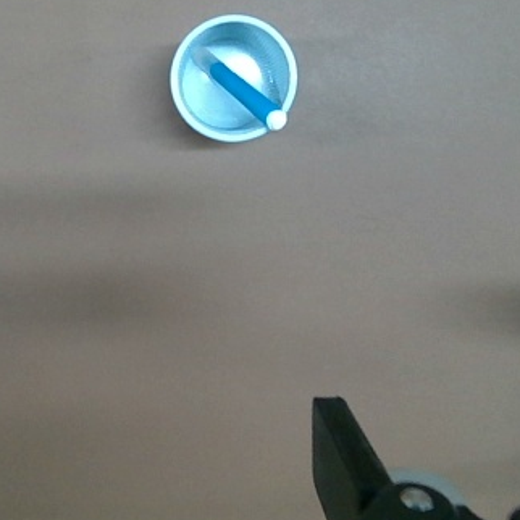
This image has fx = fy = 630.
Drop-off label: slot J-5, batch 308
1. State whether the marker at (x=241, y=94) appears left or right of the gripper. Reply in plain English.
My answer: right.
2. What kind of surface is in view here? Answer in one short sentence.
It is a plain, smooth, grey-brown surface with some soft shadows on it.
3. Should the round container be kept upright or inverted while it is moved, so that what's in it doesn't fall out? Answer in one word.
Upright
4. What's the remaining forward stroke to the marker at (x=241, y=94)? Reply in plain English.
Close to 306 millimetres.
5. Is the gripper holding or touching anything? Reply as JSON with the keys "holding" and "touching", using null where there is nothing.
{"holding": null, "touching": null}
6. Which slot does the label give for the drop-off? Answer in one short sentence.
The label gives slot J-5.
